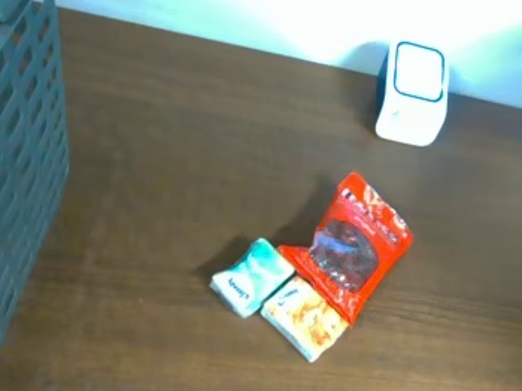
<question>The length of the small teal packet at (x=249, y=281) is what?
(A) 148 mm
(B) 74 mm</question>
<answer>B</answer>
